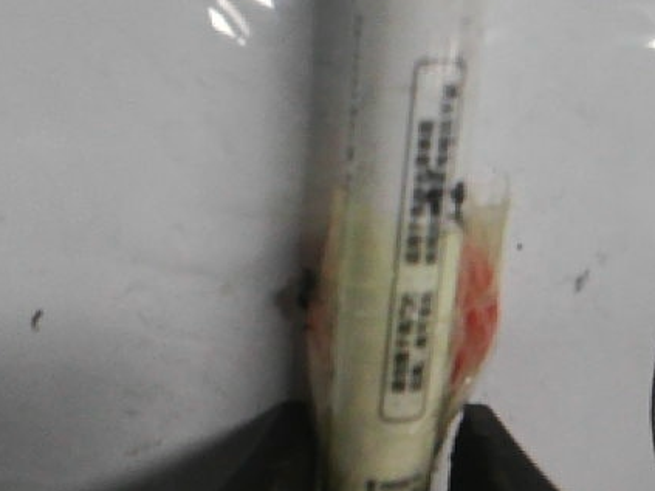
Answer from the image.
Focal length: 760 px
Operator: What is the depth value of pixel (576, 158)?
A) 115 mm
B) 12 mm
C) 53 mm
D) 25 mm
Robot: A
Operator: What's the camera depth reading for pixel (486, 208)?
A) 114 mm
B) 207 mm
Robot: A
Operator: Which is more close to camera, pixel (409, 268) or pixel (573, 318)?
A) pixel (409, 268)
B) pixel (573, 318)
Robot: A
Operator: What's the depth to pixel (380, 374)?
A) 42 mm
B) 197 mm
C) 91 mm
D) 19 mm
Robot: C
